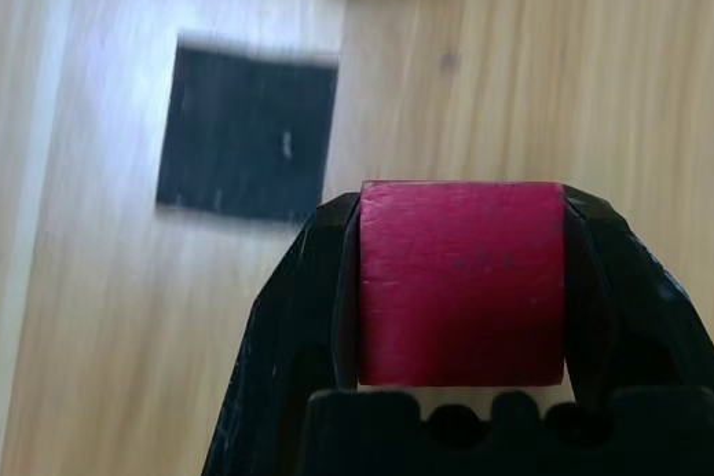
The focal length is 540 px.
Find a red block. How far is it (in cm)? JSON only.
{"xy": [461, 303], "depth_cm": 10.5}
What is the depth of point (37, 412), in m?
0.152
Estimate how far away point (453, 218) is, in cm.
10.6
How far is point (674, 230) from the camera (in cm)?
18.1
